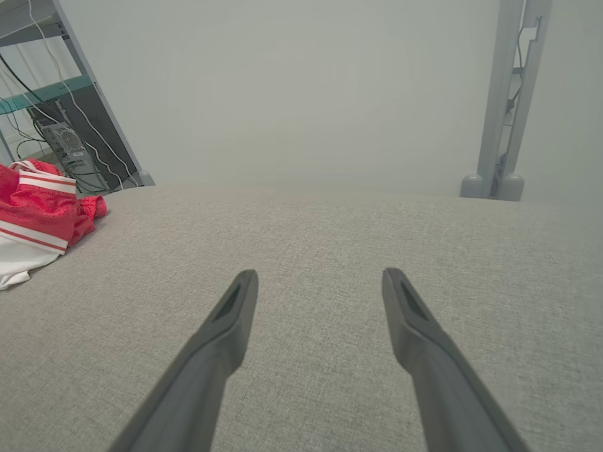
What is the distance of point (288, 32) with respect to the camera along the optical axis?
1.932ft

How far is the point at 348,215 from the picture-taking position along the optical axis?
1.062 feet

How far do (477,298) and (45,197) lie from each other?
0.44 m

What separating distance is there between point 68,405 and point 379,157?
2.003ft

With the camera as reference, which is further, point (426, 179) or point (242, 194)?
point (426, 179)

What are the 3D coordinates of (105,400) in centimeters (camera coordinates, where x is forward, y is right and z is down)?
(19.6, -12.3, 11.0)

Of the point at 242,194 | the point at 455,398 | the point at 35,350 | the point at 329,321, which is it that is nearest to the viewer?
the point at 455,398

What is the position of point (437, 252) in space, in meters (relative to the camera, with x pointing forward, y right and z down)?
(0.248, 0.111, 0.022)

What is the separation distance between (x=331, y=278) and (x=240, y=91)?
0.59 meters

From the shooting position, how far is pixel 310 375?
0.588 feet

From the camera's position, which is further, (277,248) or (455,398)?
(277,248)

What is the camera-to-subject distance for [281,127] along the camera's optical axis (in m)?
0.70

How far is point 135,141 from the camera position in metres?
0.93

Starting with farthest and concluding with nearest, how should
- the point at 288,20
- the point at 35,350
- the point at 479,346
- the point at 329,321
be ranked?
1. the point at 288,20
2. the point at 35,350
3. the point at 329,321
4. the point at 479,346

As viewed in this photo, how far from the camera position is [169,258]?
1.053ft

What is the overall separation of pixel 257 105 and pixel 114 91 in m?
0.44

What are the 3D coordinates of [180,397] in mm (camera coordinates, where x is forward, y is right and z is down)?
(61, -24, 34)

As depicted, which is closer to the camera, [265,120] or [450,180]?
[450,180]

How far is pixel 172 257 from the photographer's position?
12.68 inches

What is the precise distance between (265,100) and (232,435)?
651mm

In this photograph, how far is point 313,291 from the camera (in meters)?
0.23

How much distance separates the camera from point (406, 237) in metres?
0.27
